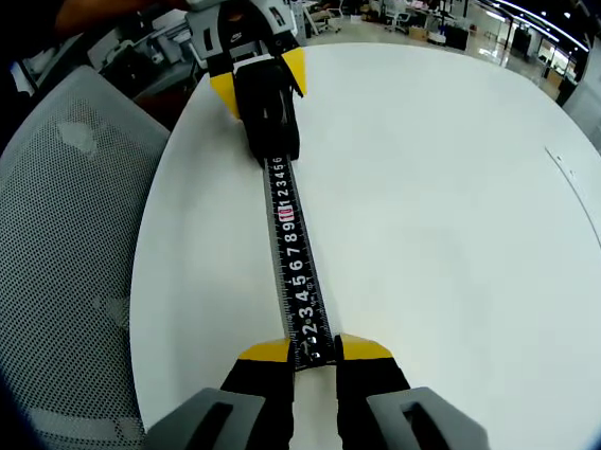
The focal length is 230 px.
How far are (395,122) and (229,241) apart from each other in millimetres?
215

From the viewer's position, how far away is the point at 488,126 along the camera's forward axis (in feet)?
0.697

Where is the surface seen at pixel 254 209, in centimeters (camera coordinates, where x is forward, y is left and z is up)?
(18.1, 3.7, 1.3)

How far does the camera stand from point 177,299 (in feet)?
0.488

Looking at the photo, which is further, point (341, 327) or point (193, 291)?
point (193, 291)

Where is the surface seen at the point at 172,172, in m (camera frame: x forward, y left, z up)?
(0.228, 0.150, 0.063)

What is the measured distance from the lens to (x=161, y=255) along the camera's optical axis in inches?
6.74

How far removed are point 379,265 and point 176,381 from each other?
171mm

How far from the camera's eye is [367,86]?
0.274 m

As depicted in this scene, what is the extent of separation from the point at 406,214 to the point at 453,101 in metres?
0.253

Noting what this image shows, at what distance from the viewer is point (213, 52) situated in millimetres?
148

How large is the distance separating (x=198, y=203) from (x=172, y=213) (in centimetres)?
3.1

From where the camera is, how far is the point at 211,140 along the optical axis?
0.807ft

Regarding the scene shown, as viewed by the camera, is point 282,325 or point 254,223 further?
point 254,223

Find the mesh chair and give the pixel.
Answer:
[58,238]

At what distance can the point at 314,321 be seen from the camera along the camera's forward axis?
121 millimetres

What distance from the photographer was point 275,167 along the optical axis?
0.185 meters

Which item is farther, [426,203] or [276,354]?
[426,203]
